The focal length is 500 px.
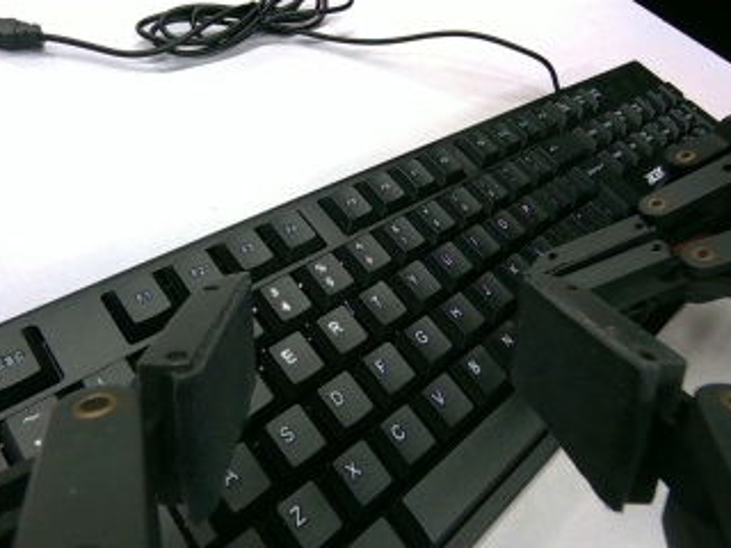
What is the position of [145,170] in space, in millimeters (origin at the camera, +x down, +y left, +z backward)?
(-44, 93, -204)

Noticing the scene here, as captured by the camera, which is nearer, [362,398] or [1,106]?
[362,398]

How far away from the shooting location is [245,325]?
9.4 cm

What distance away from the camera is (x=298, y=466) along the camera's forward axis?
0.442 feet

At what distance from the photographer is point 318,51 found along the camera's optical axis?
291mm

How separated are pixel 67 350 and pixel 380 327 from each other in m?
0.094

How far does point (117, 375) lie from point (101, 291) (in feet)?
0.097

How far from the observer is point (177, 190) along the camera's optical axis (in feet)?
0.666

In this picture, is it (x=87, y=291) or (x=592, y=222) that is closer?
(x=87, y=291)

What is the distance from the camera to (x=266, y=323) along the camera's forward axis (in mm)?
160

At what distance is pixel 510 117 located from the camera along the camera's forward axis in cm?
27.1

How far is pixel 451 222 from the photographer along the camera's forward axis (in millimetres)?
205

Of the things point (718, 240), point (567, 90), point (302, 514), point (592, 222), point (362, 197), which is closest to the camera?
point (302, 514)

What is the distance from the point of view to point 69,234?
17.7cm

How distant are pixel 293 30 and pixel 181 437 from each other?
274 millimetres

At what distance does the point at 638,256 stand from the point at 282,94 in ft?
0.610

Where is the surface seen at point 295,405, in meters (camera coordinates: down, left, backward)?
(0.038, 0.020, -0.144)

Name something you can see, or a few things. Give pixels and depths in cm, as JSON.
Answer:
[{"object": "black keyboard", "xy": [398, 343], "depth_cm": 17.0}]
